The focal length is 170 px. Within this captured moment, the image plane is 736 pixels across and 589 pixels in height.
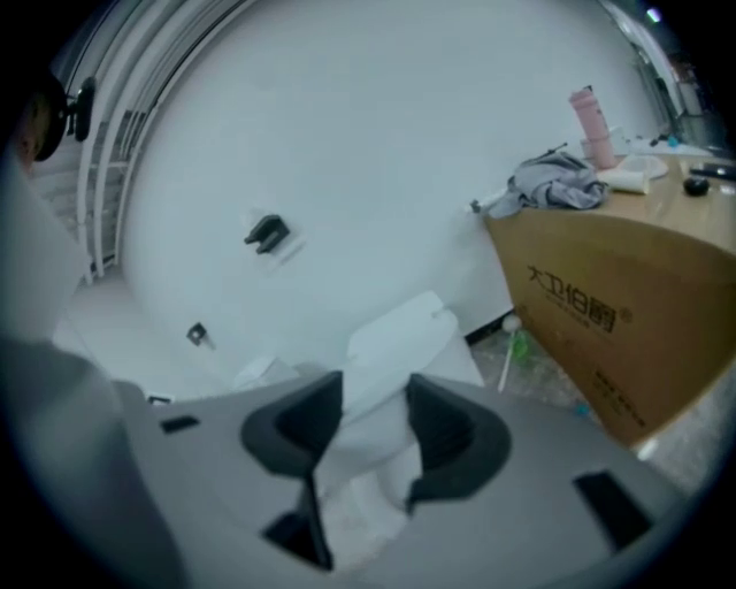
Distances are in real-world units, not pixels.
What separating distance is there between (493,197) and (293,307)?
1.023 metres

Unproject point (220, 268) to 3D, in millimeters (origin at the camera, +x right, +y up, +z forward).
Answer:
(-882, 121, 804)

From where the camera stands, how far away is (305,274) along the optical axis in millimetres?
786

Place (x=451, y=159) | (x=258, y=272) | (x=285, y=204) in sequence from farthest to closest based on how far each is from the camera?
(x=258, y=272) → (x=285, y=204) → (x=451, y=159)

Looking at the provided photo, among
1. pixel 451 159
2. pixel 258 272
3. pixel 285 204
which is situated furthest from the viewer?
pixel 258 272

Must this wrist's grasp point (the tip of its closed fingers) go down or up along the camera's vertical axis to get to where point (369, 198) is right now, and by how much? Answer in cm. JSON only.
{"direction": "up", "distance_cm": 41.5}

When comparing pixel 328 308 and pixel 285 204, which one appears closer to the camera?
pixel 285 204

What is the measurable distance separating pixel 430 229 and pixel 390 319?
0.401m

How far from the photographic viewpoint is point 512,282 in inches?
25.88

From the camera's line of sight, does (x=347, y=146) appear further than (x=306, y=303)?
No

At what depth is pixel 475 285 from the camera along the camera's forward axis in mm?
752

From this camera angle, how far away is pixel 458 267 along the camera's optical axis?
0.724 meters

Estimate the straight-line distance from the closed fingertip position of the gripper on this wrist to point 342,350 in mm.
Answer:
921

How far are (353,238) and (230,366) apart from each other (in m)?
1.514

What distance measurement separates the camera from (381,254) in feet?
2.389

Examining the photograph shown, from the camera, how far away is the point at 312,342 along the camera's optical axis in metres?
0.953

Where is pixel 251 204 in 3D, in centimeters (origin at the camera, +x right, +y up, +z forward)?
(-56.8, 40.0, 66.2)

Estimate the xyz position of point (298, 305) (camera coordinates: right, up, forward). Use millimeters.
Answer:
(-388, -84, 858)

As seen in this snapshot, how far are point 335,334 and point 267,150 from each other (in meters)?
0.959

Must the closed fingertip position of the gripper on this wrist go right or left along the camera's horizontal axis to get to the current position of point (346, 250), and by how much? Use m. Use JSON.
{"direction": "left", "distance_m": 0.104}

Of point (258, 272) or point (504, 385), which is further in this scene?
point (258, 272)

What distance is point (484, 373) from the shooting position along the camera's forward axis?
0.712m

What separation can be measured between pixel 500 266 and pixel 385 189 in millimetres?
628

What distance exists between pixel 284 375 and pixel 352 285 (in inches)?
23.11

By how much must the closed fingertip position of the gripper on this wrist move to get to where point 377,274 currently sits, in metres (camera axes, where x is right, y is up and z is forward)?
(0.031, 0.120, 0.657)

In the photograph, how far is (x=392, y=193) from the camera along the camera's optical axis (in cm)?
62.5

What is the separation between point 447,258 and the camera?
0.711m
